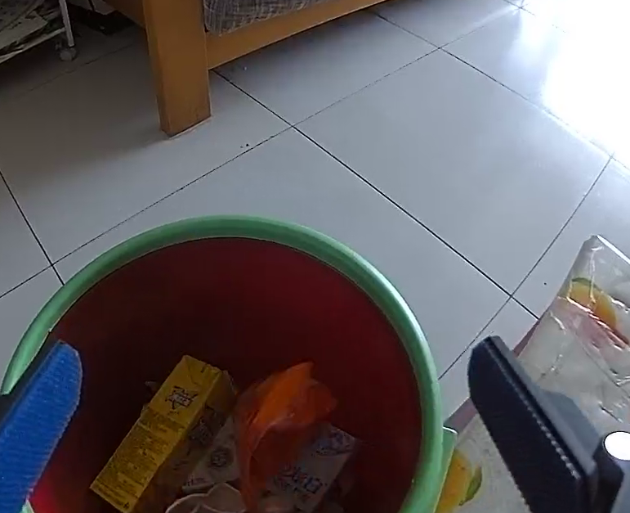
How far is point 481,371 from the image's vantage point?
10.9 cm

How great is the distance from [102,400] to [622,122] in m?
1.482

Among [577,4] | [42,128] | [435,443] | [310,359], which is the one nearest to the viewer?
[435,443]

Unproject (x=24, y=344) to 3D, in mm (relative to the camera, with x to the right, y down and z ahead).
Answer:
(-167, 56, 255)

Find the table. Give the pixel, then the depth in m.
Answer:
[606, 337], 0.320 m

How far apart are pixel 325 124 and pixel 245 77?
0.261 meters

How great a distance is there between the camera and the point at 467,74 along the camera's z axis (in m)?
1.287

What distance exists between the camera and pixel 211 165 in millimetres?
999

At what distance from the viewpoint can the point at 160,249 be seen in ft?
1.011

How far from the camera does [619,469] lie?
0.068 meters

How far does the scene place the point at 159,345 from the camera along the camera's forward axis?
1.198ft

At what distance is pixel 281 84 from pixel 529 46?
2.874ft

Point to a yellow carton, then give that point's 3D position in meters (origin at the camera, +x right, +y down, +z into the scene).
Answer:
(169, 439), at (-0.099, 0.130, 0.326)

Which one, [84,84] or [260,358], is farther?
[84,84]

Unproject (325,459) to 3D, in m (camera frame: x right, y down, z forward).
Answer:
(0.010, 0.153, 0.358)

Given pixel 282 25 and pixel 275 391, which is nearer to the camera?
pixel 275 391

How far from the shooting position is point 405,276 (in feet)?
2.889

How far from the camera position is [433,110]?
1.168 metres

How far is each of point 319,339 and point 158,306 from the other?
0.114 m

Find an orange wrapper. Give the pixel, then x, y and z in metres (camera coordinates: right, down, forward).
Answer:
(283, 411), at (-0.019, 0.102, 0.321)
